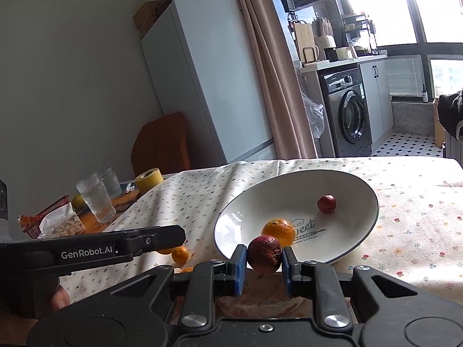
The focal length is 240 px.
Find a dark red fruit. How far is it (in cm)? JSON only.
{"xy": [264, 254], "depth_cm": 12.9}
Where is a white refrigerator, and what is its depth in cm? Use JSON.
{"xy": [207, 76], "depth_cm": 97.2}
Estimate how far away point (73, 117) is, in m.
0.970
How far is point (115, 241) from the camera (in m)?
0.117
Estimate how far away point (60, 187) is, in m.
0.972
